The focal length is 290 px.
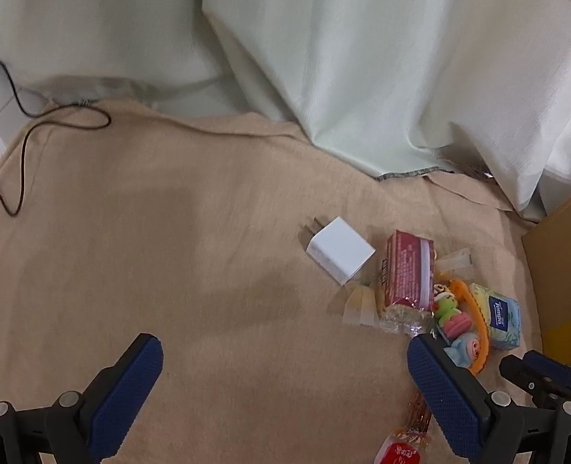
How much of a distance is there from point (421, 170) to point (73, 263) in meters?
0.396

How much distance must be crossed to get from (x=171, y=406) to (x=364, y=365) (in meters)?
0.151

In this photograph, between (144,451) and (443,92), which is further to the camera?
(443,92)

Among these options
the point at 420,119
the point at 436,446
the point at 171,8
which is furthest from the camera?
the point at 420,119

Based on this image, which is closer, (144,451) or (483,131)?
(144,451)

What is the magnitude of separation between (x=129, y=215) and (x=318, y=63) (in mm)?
233

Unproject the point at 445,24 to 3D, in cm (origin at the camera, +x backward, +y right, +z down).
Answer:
(-20.9, 16.1, -21.3)

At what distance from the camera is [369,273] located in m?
0.254

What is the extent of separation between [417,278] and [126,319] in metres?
0.235

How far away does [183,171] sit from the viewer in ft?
0.932

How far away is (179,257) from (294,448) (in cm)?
17.8

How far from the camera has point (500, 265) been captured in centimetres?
28.2

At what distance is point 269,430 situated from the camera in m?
0.175

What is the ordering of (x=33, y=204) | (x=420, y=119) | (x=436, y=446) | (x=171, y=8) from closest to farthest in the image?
(x=436, y=446) → (x=171, y=8) → (x=33, y=204) → (x=420, y=119)

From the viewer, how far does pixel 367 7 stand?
0.202 metres

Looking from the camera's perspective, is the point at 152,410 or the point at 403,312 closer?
the point at 152,410

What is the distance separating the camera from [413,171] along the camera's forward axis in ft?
1.084

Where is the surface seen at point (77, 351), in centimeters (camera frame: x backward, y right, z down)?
(-17.8, -16.9, 9.3)

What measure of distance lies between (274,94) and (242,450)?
32.0cm

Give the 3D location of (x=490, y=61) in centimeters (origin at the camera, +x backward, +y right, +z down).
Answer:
(-19.4, 19.4, -16.7)

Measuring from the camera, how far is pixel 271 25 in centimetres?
20.7

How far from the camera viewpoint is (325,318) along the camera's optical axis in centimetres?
22.7

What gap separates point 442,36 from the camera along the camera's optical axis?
0.729 feet
